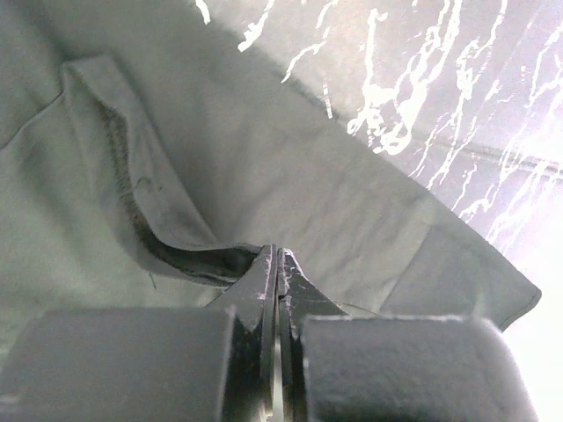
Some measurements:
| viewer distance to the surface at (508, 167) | 31.1 centimeters |
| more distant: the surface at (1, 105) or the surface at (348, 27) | the surface at (348, 27) |
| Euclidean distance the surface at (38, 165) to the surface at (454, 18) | 25.0 centimeters |
